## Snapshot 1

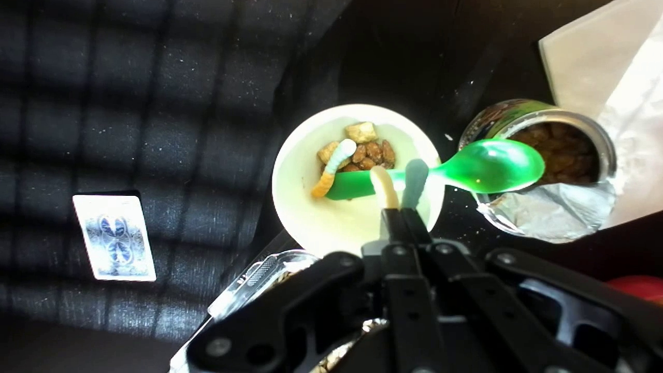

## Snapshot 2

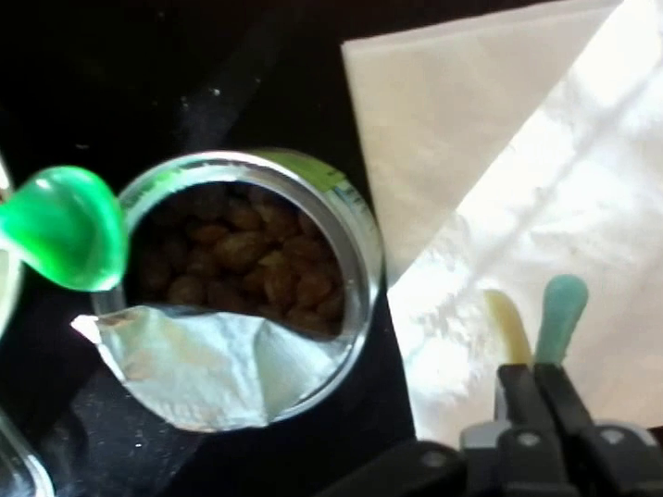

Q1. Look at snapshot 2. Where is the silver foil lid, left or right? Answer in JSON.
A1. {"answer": "left"}

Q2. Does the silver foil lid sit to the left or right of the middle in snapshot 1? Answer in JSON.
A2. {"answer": "right"}

